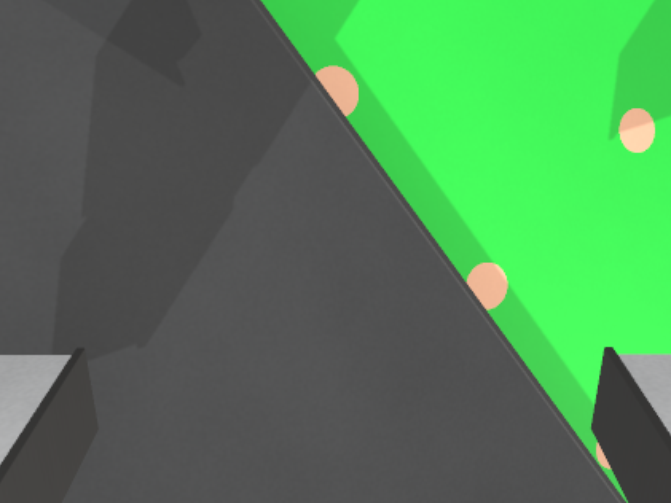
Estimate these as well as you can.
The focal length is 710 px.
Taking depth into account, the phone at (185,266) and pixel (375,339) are 34 mm apart.
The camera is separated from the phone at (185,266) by 110 mm.
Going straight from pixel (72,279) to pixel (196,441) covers 32 mm.
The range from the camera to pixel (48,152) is 102 mm.
